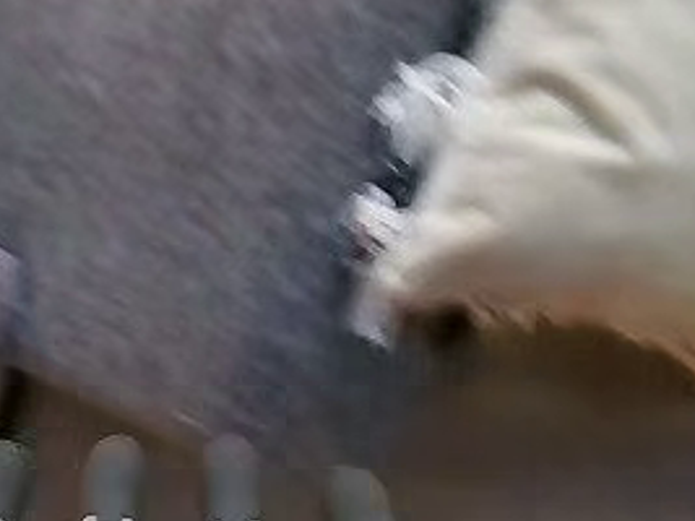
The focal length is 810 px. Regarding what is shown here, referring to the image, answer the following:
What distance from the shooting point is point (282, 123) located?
382 millimetres

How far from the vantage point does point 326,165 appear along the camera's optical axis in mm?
381

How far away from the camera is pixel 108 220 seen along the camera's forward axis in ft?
1.379

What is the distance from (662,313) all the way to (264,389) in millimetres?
190

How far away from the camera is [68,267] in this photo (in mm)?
433

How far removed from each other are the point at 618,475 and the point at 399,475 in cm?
16.3

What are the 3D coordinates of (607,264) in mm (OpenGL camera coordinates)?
(105, -3, -389)

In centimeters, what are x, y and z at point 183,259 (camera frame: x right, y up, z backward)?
(-7.9, 0.1, -38.7)

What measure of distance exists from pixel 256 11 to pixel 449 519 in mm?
448

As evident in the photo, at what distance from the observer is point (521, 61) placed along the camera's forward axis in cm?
37.3

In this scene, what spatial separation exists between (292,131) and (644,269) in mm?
162

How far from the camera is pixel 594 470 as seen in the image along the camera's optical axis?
24.96 inches

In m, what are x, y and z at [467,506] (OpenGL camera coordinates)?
(0.088, -0.193, -0.673)

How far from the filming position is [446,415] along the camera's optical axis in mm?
698

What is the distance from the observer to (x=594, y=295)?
1.336 feet

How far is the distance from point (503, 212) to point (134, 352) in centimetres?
18.1

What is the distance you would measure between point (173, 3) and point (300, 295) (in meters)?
0.171

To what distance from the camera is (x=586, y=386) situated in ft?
2.133
